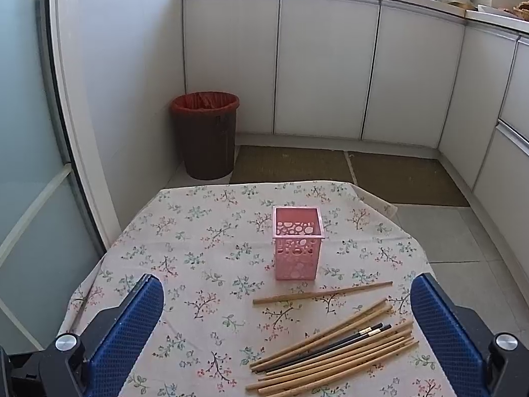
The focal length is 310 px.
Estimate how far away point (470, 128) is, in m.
1.095
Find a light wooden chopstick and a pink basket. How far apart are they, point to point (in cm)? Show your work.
Light wooden chopstick: pixel (379, 284), depth ≈ 49.6 cm
Pink basket: pixel (292, 255), depth ≈ 46.5 cm
Offset across the image ≈ 16.0 cm
Depth offset = 49.6 − 46.5 = 3.1 cm
Distance = √(offset across the image² + depth offset²) = √(16.0² + 3.1²) = 16.3 cm
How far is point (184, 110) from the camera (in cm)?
102.2
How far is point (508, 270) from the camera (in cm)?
84.9
